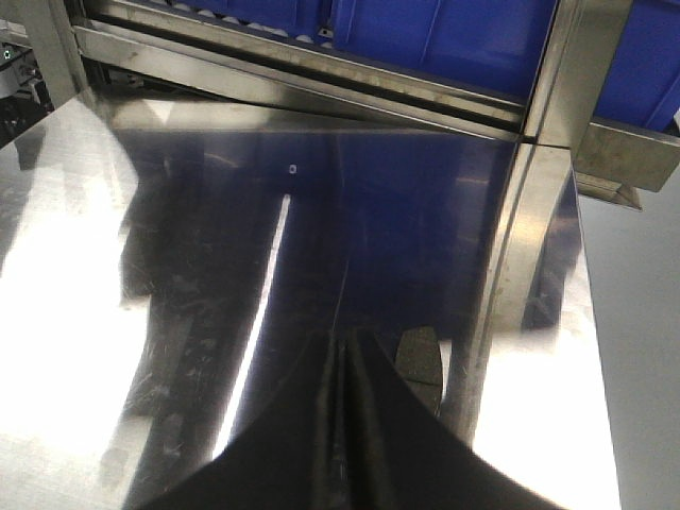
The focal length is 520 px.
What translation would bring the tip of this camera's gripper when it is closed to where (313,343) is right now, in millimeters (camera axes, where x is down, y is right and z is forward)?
(-8, -5, -10)

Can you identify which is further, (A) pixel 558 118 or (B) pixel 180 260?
(A) pixel 558 118

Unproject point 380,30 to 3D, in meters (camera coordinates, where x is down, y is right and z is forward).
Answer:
(-0.267, 0.054, 0.676)

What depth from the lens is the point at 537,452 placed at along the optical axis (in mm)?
332

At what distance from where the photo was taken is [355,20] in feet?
2.216

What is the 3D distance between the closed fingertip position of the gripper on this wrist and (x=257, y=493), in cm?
6.2

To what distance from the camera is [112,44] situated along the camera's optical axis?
2.172 feet

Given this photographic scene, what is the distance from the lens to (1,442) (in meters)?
0.326

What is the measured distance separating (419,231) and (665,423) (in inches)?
40.03

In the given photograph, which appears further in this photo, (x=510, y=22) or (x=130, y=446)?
(x=510, y=22)

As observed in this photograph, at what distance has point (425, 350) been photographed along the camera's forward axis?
374 millimetres

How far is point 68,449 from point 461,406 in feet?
0.821

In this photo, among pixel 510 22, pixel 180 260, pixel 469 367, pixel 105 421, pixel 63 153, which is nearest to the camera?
pixel 105 421

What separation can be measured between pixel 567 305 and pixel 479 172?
0.194 m

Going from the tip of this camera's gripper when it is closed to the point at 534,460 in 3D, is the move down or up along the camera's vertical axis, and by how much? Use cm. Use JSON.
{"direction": "down", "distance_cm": 10.8}

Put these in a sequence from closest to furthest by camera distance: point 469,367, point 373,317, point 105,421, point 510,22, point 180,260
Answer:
point 105,421
point 469,367
point 373,317
point 180,260
point 510,22

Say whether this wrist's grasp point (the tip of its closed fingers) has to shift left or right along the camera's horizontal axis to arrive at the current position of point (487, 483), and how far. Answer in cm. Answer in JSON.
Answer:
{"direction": "right", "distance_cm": 1.7}

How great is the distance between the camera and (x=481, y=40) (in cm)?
65.5

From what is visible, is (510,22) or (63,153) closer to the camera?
(63,153)

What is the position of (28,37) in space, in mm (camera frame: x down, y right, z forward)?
(-257, -397, 674)

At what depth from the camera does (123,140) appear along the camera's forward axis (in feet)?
1.951

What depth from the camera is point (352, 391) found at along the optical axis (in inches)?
3.82

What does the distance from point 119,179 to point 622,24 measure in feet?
1.708

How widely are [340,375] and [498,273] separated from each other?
0.372 m

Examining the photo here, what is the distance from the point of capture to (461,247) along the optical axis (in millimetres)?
477

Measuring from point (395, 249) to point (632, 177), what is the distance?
0.385m

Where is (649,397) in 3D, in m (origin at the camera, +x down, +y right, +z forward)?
(0.364, 0.707, 1.202)
